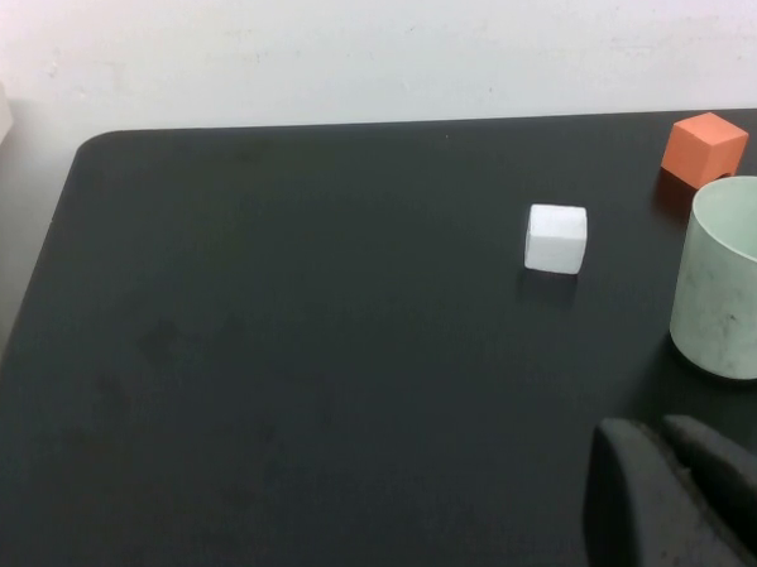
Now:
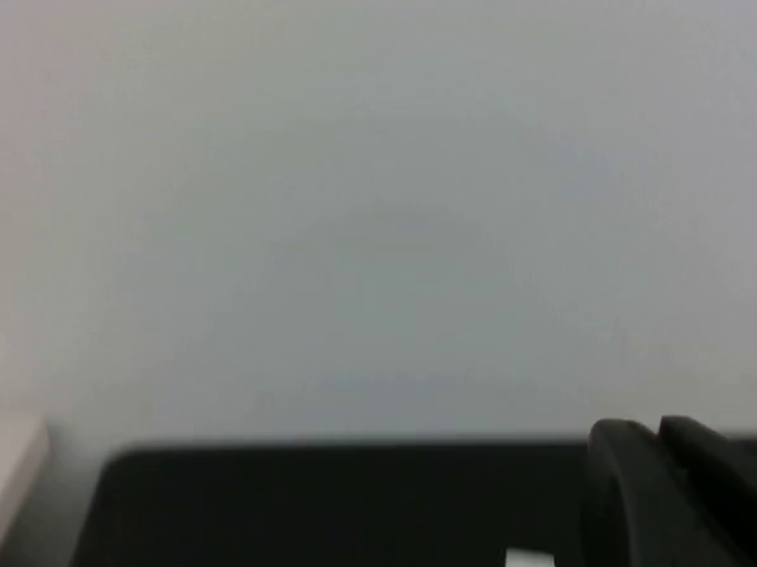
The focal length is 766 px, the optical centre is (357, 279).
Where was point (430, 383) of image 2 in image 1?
[439, 47]
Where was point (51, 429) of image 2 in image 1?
[12, 105]
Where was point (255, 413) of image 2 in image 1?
[242, 88]
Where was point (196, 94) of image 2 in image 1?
out of view
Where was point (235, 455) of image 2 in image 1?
[223, 137]
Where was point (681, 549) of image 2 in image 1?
on the gripper
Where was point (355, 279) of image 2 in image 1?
out of view
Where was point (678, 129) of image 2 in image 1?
out of view
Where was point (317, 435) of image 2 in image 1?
[313, 117]
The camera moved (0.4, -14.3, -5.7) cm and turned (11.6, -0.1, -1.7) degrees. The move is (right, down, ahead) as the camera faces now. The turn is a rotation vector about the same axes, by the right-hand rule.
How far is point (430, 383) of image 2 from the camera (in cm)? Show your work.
Same point in image 1: (439, 47)
Lens distortion: small
Corrected for the turn = (439, 47) rotated by (-11.6, 0.1, 1.7) degrees = (441, 211)
Shift in y = 211 − 383 = -172 px
Pixels from centre = 211 − 279 = -68 px
Depth = (focal length × move down − pixels from centre × move ahead) ÷ shift = (766 × (-14.3) − (-68) × (-5.7)) ÷ (-172) = (-10953.8 − 387.6) ÷ (-172) = -11341.4 ÷ (-172) = 65.9 cm
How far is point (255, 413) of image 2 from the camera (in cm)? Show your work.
Same point in image 1: (242, 88)
Lens distortion: small
Corrected for the turn = (242, 88) rotated by (-11.6, 0.1, 1.7) degrees = (250, 244)
Shift in y = 244 − 413 = -169 px
Pixels from centre = 244 − 279 = -35 px
Depth = (focal length × move down − pixels from centre × move ahead) ÷ shift = (766 × (-14.3) − (-35) × (-5.7)) ÷ (-169) = (-10953.8 − 199.5) ÷ (-169) = -11153.3 ÷ (-169) = 66.0 cm
